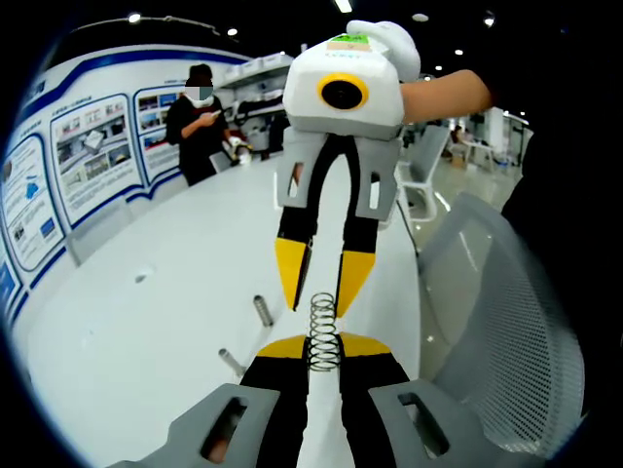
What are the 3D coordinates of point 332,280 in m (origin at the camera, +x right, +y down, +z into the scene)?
(0.027, 0.071, 0.349)

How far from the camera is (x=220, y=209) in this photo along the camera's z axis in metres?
0.683

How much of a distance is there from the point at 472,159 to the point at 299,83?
215.08 inches

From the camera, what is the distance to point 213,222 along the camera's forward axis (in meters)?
0.594

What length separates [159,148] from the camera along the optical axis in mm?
1617

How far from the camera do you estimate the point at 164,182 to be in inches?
70.71

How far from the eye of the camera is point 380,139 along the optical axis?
0.130 m

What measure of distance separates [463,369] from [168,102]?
2890 millimetres

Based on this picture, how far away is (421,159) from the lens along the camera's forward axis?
3.597 feet

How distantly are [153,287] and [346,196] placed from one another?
2.028 ft

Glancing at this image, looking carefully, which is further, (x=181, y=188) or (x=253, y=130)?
(x=253, y=130)

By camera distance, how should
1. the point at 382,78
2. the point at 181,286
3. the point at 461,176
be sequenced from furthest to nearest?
the point at 461,176 > the point at 181,286 > the point at 382,78

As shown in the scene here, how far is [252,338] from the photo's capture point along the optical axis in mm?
258

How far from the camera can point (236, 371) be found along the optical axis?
197mm

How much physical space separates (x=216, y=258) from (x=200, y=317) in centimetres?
16.7

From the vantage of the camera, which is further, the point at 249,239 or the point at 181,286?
the point at 249,239

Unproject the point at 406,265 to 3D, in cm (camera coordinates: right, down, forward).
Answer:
(16.9, 5.0, 35.9)

